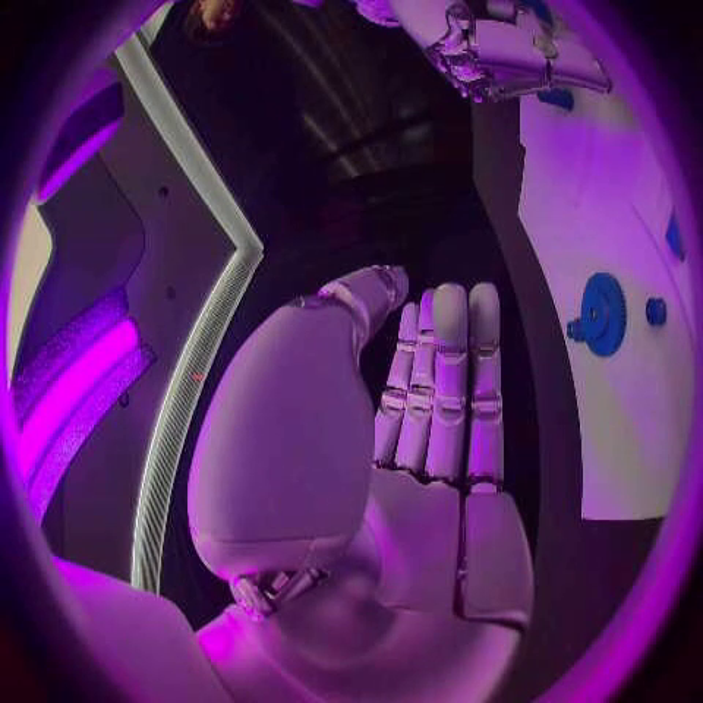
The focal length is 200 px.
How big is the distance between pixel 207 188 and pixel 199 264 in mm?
511

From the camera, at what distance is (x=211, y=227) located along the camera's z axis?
116.8 centimetres

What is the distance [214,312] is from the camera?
1.225 meters

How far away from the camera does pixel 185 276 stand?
1058mm

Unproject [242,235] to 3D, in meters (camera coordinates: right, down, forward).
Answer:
(-0.906, -0.760, 1.356)

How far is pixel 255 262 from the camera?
1.447 m

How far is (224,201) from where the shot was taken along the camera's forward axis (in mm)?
1211

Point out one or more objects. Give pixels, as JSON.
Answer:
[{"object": "gear", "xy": [602, 311]}]

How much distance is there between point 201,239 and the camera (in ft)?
3.670

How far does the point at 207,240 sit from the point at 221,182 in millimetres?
431

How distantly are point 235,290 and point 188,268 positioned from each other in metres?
0.389

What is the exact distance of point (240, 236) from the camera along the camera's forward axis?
1.345 meters

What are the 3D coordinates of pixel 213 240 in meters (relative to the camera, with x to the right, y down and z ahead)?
(-1.069, -0.675, 1.191)

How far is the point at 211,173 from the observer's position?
42.77 inches
